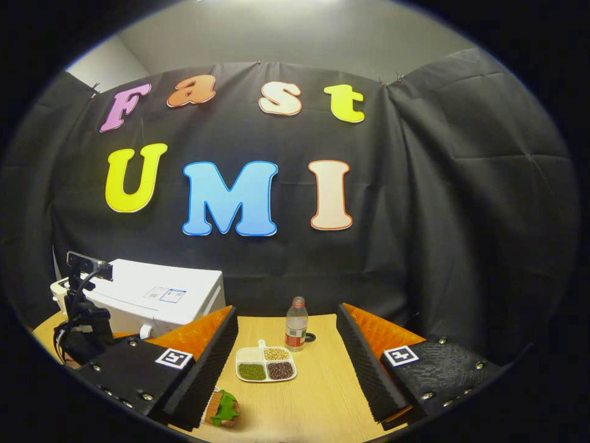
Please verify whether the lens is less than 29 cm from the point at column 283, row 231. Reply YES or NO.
NO
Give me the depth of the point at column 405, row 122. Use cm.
67.3 cm
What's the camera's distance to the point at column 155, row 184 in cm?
58.6 cm
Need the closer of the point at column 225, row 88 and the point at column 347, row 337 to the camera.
The point at column 347, row 337
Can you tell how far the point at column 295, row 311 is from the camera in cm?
45.0 cm
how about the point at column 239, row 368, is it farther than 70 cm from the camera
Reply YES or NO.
NO
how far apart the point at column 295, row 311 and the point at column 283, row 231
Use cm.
32.3 cm
